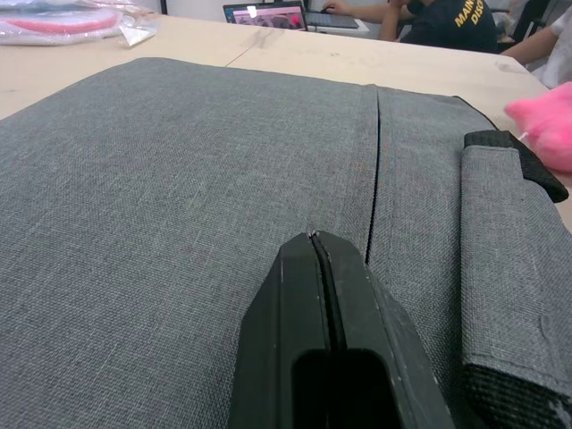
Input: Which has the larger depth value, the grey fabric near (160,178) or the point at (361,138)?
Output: the point at (361,138)
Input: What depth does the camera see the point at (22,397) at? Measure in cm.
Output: around 7.4 cm
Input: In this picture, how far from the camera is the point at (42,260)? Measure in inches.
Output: around 3.9 in
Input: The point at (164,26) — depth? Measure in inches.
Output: around 23.0 in
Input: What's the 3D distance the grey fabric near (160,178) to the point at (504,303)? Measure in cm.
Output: around 11.4 cm
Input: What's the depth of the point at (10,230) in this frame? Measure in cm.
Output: around 10.9 cm
